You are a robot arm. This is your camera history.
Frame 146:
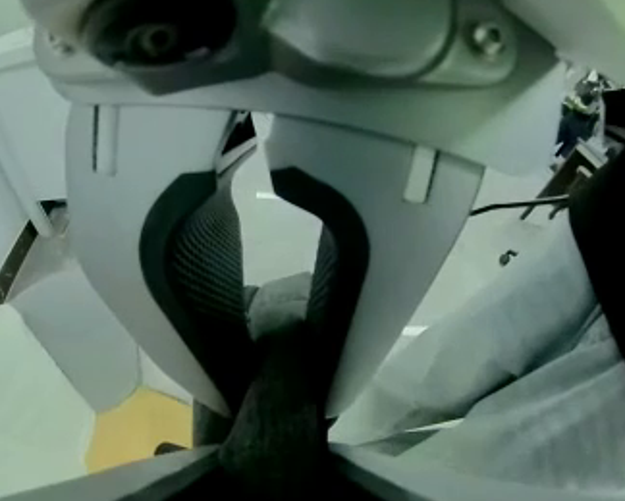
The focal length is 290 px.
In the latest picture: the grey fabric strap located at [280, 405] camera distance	7.9 cm
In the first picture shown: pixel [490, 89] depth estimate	6.1 cm
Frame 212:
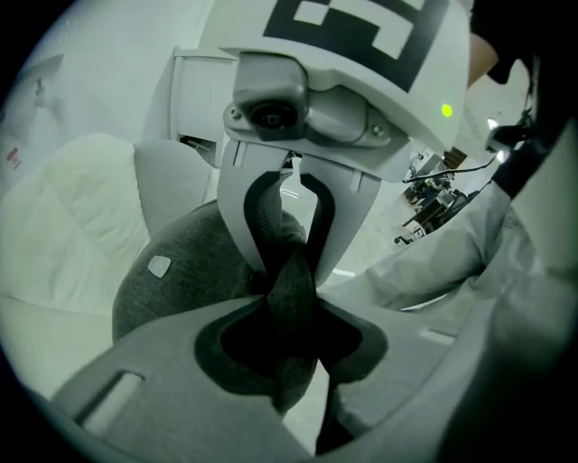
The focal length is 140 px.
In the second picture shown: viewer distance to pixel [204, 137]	80.4 cm
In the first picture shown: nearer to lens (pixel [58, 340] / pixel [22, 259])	pixel [58, 340]
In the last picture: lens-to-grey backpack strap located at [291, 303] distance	7.2 cm
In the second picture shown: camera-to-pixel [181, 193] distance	34.6 cm
